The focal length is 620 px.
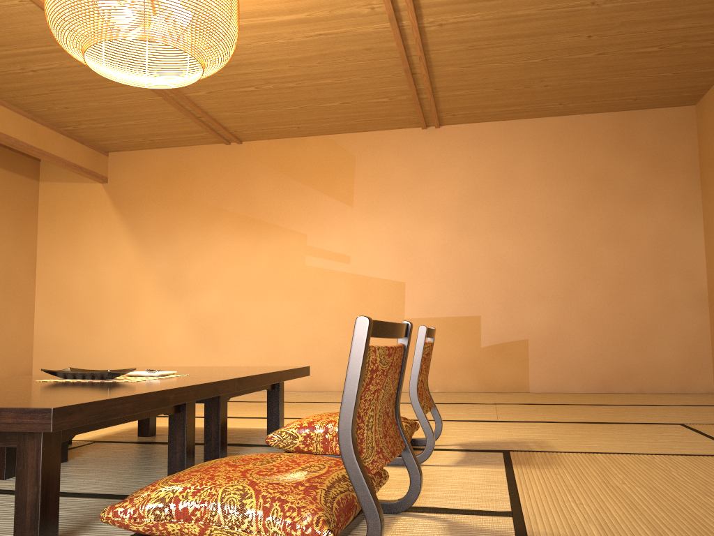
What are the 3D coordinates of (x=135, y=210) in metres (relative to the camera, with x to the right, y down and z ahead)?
(-2.31, -0.73, 6.45)

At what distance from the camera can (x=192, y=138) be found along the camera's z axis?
20.2 feet

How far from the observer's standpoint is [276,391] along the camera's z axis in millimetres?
3101

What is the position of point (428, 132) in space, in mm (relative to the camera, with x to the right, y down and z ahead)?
(681, -1404, 5895)

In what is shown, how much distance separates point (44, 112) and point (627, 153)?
516 centimetres

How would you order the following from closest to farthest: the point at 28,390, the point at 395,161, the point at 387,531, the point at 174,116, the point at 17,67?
the point at 387,531, the point at 28,390, the point at 17,67, the point at 174,116, the point at 395,161

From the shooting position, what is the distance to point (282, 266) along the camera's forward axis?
19.9 ft

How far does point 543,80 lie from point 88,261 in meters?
4.80

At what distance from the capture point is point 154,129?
5.88 meters

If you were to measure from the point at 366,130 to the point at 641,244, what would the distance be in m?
2.71

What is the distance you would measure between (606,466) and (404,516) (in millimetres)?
1033

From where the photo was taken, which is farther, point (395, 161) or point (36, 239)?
point (36, 239)

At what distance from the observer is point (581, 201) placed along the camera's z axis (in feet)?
18.2

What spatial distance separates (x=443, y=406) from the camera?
4493 mm

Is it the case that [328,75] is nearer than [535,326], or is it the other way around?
[328,75]

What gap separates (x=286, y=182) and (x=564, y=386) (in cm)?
324

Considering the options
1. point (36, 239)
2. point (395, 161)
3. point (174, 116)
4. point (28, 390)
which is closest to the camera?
point (28, 390)

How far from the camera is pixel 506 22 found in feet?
13.0

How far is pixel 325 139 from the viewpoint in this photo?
20.0 ft

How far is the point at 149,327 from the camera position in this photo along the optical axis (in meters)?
6.30

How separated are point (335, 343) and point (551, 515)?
4241 millimetres

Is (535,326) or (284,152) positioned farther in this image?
(284,152)

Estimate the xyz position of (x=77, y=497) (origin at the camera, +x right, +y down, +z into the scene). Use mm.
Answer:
(-892, 693, 1970)
